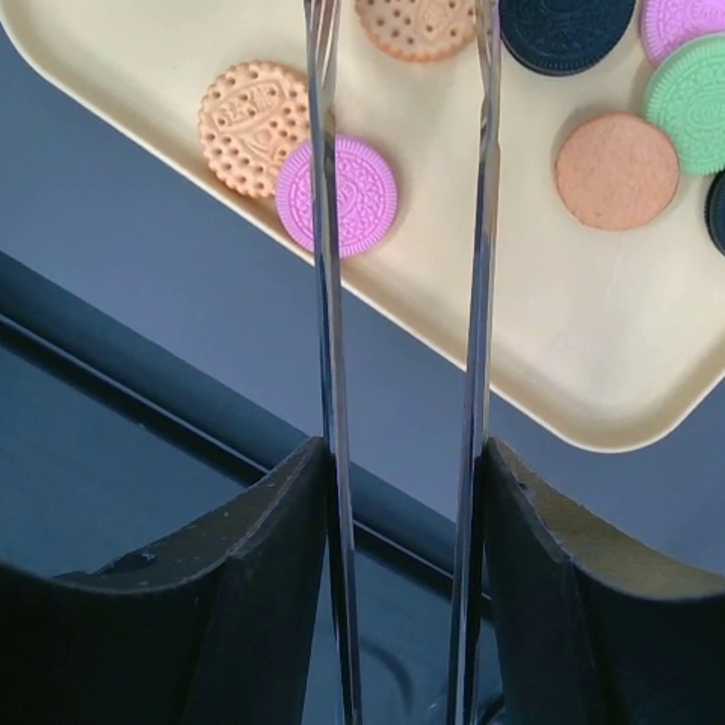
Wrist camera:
Would a small pan to the right move the tray at 620,328 closer to the edge of the picture? no
If this photo were flipped top-to-bottom, on which side would the tray at 620,328 appear, right or left? right
Turn the image upside down: which of the pink cookie at 672,23 or the round orange cookie at 617,169 would now appear higher? the round orange cookie
